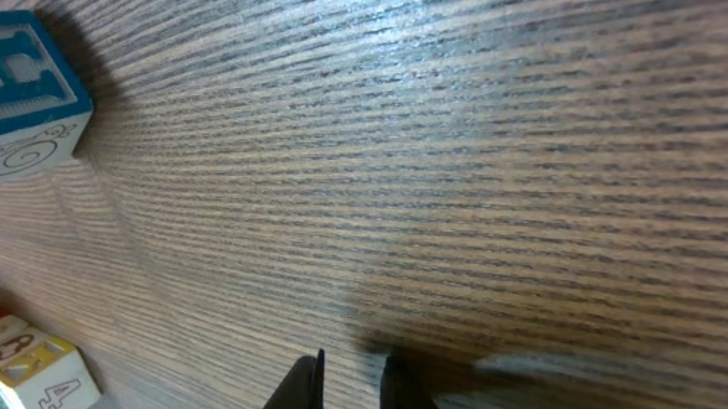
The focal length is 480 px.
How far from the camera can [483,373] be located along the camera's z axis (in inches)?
3.30

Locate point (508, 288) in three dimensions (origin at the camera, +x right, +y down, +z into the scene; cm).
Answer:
(2.2, 1.3, 7.4)

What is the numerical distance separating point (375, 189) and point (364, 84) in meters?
0.018

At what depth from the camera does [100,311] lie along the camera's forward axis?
177mm

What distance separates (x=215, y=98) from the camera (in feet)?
0.302

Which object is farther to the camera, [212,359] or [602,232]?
[212,359]

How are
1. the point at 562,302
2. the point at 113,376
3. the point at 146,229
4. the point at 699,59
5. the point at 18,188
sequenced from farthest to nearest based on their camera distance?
1. the point at 113,376
2. the point at 18,188
3. the point at 146,229
4. the point at 562,302
5. the point at 699,59

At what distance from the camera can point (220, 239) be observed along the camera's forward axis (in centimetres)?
11.1

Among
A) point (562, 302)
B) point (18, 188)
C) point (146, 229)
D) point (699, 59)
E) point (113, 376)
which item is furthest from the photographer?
point (113, 376)

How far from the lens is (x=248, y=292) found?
0.115 meters

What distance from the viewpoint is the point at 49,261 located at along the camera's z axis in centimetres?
18.6

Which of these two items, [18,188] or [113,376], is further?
[113,376]

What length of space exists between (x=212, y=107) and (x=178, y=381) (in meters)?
0.112

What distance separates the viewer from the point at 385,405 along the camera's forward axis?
90mm

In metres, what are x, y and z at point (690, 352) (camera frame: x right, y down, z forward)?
(0.043, 0.019, 0.062)

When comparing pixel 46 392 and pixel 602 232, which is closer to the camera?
pixel 602 232

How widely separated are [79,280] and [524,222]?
0.170m

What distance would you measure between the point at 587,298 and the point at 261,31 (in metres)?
0.065

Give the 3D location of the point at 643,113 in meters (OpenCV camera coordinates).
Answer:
(0.031, -0.010, 0.054)

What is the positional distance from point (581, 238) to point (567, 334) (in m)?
0.017

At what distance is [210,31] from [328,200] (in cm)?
3.7

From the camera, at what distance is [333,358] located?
0.107 m

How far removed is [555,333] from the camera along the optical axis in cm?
7.2
